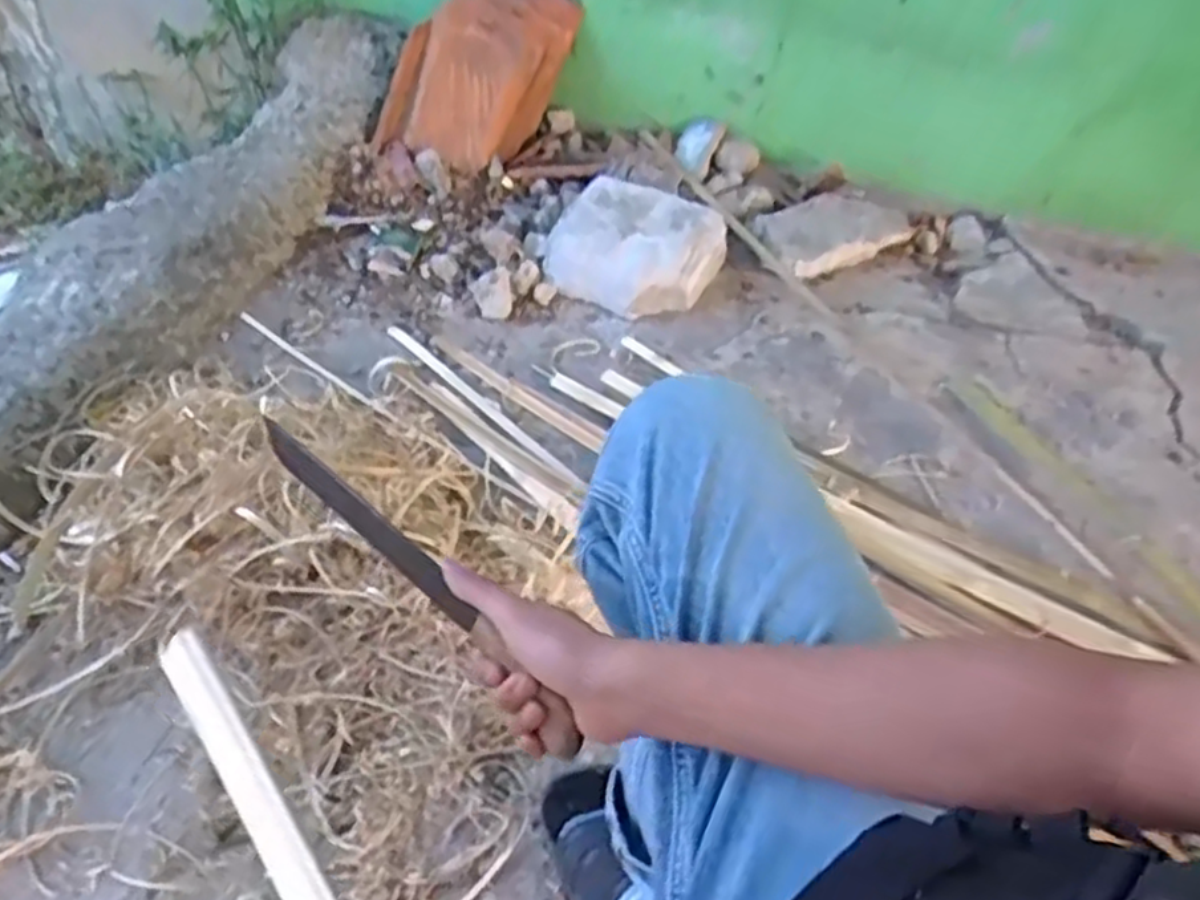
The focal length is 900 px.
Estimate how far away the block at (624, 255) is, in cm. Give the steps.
Edge pixels: (557, 220), (713, 278)
Physical size ~ 25.6 cm
Apparent size = sqrt((713 - 557)**2 + (278 - 220)**2) = 166 px
Depth = focal length * physical size / apparent size = 900 * 25.6 / 166 = 138.8 cm
